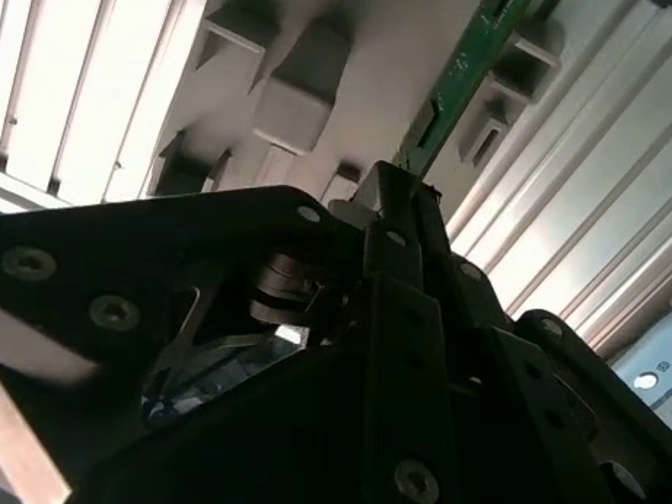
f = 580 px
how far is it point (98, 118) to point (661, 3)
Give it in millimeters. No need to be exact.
367
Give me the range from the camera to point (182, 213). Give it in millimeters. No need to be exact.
101
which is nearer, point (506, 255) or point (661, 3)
point (661, 3)
